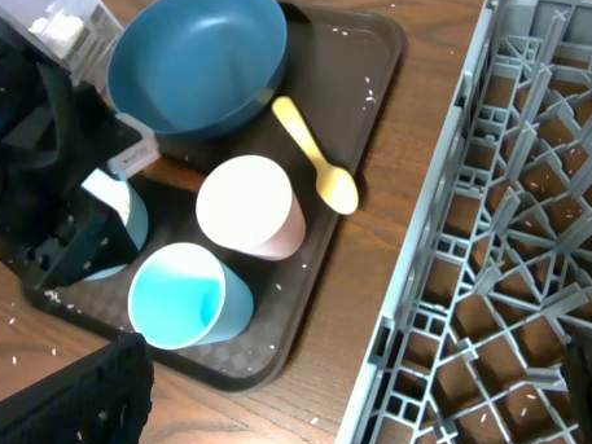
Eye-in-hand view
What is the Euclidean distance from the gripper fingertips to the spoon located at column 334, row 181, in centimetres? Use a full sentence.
The straight-line distance between the gripper tips and the spoon located at column 334, row 181 is 30.0 centimetres.
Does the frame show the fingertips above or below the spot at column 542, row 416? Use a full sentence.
In the frame, the fingertips are above the spot at column 542, row 416.
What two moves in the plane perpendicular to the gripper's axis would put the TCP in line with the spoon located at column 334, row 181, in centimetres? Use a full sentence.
In the tool frame, pointing the fingers straight at the spoon located at column 334, row 181 calls for a shift of 1.6 centimetres left and 6.3 centimetres down.
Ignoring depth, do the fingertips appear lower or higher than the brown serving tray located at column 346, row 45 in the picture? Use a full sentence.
In the picture, the fingertips appear lower than the brown serving tray located at column 346, row 45.
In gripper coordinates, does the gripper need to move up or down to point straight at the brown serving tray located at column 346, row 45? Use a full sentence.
In the tool frame, pointing straight at the brown serving tray located at column 346, row 45 requires the gripper to move up.
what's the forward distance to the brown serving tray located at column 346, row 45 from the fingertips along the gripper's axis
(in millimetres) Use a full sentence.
The brown serving tray located at column 346, row 45 lies ahead of the gripper tips, along the gripper axis, by 432 millimetres.
